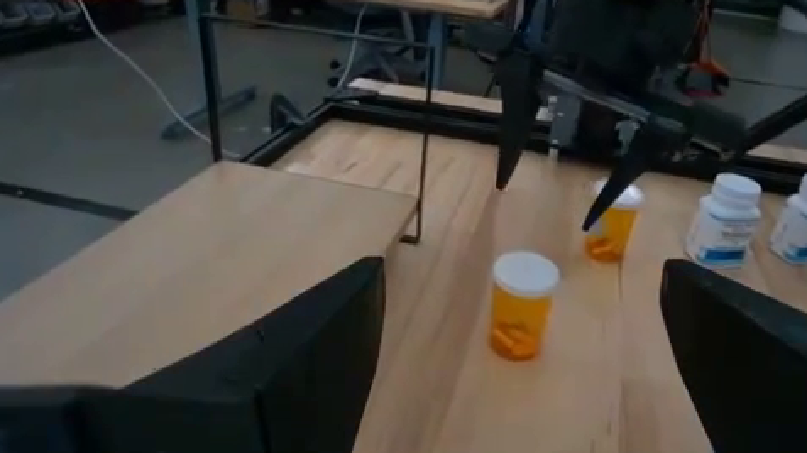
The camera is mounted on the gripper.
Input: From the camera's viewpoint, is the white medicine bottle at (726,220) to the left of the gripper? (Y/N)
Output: N.
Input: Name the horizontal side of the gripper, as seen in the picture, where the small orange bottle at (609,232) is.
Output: Right.
